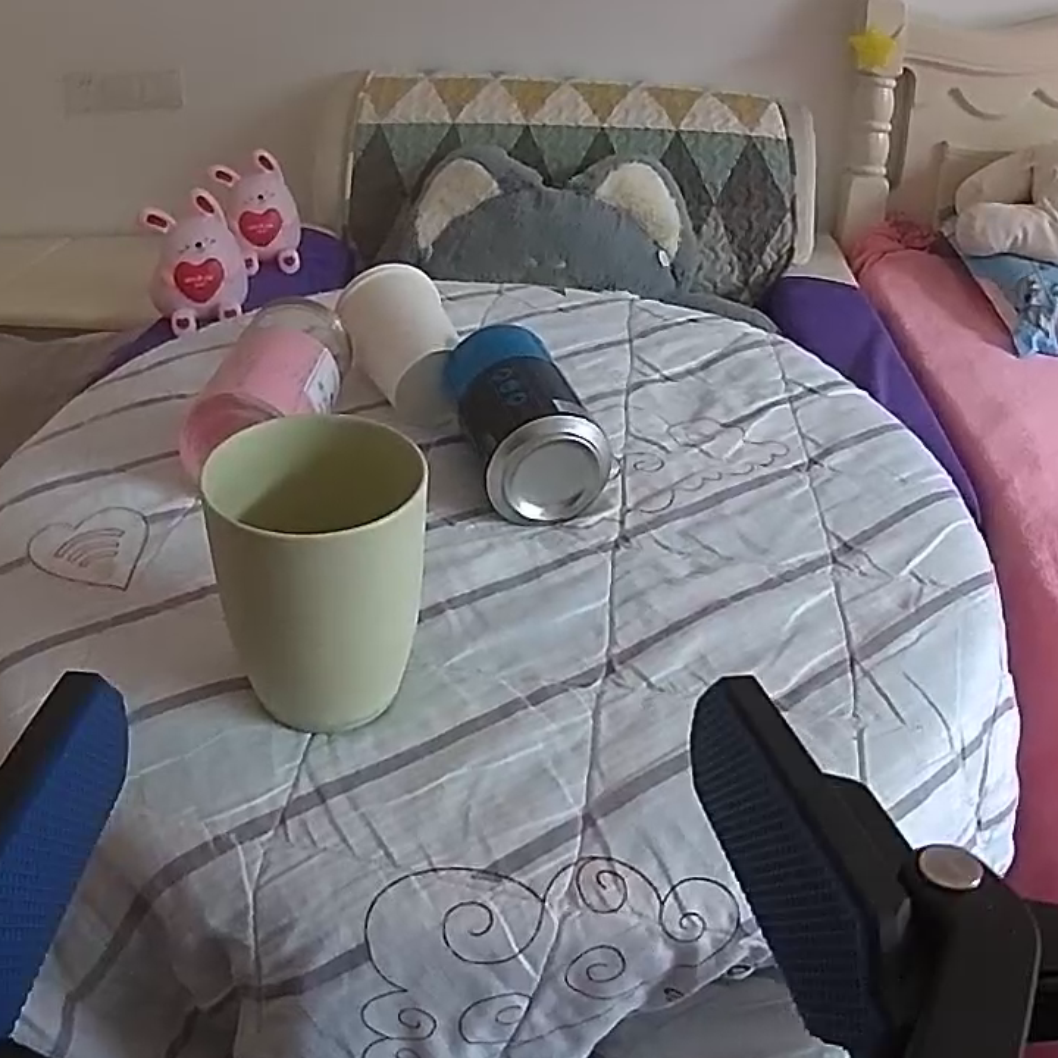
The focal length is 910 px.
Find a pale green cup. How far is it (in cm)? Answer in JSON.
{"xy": [312, 504], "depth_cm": 34.5}
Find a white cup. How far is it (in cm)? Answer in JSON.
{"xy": [393, 313], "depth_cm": 55.1}
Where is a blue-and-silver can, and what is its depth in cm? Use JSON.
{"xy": [532, 432], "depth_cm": 43.0}
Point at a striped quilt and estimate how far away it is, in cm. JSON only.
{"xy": [409, 942], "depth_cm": 27.1}
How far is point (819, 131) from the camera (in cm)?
129.9
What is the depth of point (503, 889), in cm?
27.6
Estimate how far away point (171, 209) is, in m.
1.664
